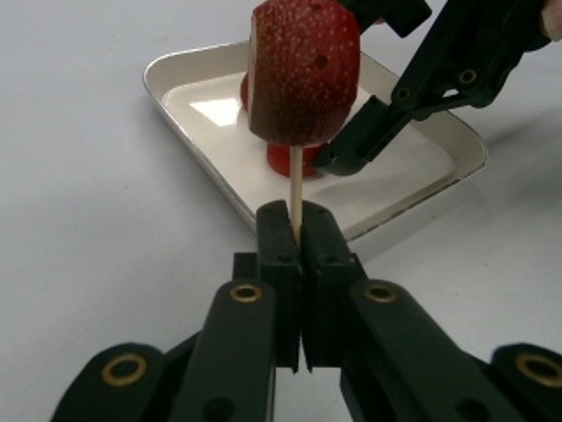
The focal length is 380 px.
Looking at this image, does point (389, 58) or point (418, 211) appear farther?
point (389, 58)

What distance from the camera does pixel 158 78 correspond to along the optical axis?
0.683ft

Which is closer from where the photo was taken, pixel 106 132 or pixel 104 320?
pixel 104 320

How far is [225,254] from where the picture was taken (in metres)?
0.15

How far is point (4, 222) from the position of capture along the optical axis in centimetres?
14.3

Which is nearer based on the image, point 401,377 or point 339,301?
point 401,377

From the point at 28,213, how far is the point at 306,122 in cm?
13.0

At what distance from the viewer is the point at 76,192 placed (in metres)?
0.16

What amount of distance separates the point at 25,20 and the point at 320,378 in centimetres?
28.9

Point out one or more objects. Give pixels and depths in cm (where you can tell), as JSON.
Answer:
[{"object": "red speckled fruit", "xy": [302, 71], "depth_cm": 7.5}, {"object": "thin wooden skewer", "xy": [295, 180]}]

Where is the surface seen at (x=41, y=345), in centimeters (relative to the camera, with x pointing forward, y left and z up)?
(11.7, 7.8, -4.4)

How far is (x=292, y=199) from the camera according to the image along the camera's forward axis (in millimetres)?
93

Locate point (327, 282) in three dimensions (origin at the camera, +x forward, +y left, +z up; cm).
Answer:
(7.5, -0.9, -1.4)

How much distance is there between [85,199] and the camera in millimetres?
159

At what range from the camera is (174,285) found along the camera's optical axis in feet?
0.46

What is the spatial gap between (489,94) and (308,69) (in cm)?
9.0

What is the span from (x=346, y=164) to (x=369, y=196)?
34 mm

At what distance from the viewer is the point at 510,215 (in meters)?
0.21
